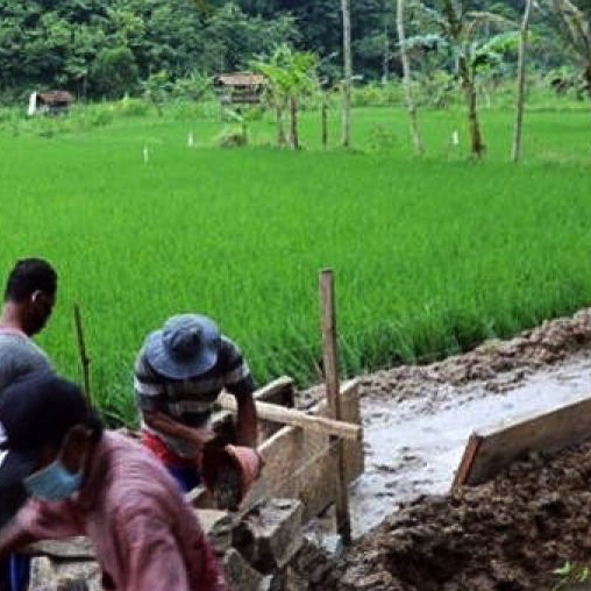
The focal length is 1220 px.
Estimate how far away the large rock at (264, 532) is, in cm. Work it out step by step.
Edge pixels: (269, 500), (269, 572)
Actual size: about 23.9 cm
Size in pixels = 572 - 500 = 72 px
Distance = focal length * actual size / size in pixels = 1220 * 23.9 / 72 = 405.0 cm
